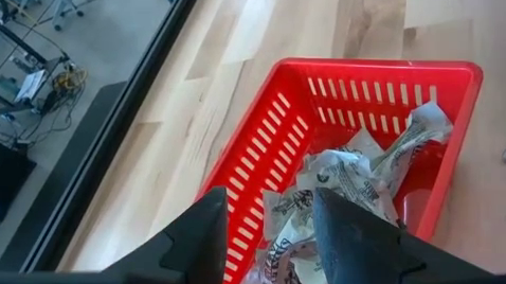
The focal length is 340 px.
How far should you strafe to line up with the red basket @ (325, 96)? Tell me briefly.
Looks like 43 mm to the right.

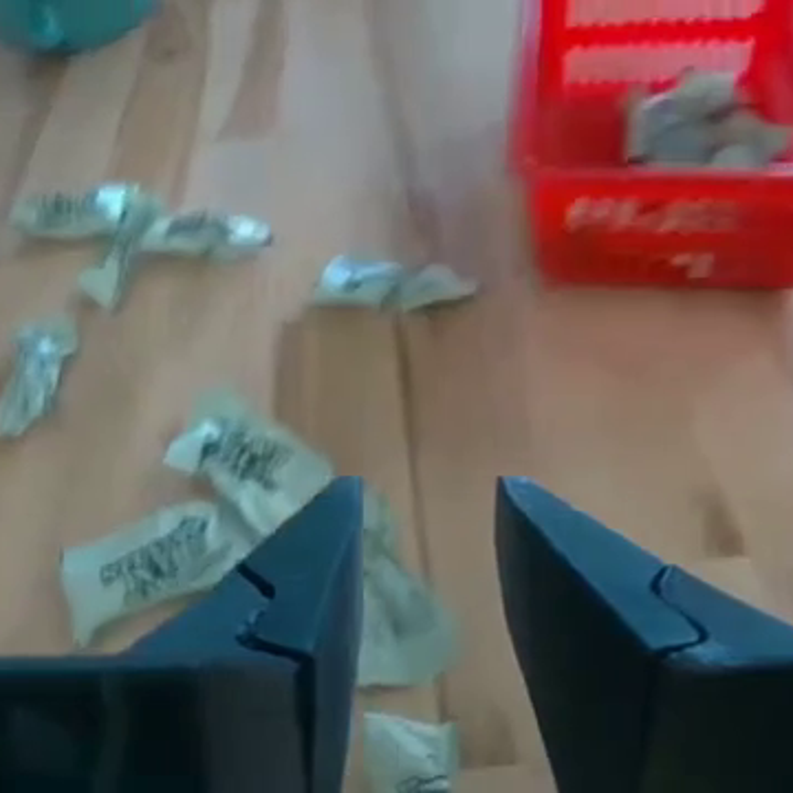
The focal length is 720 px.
How far should you strafe to line up with the red basket @ (637, 223)? Tell me briefly.
Looks like 70 mm to the right.

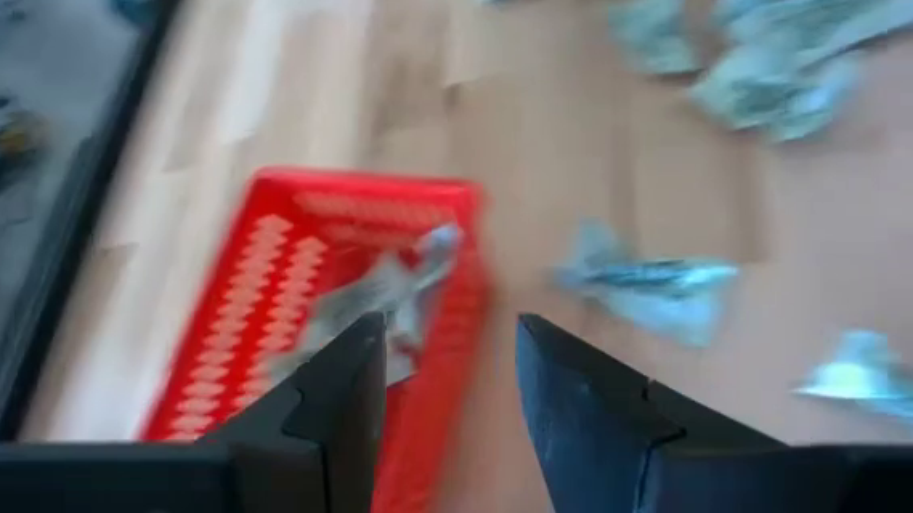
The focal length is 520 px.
How far should you strafe to line up with the red basket @ (320, 218)? Tell me briefly.
Looks like 50 mm to the left.

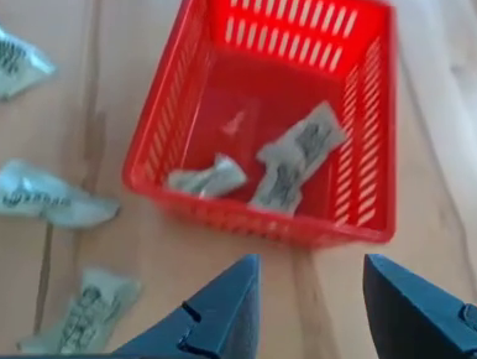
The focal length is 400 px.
How far should you strafe to line up with the red basket @ (278, 48)? Tell me briefly.
Looks like 14 mm to the left.

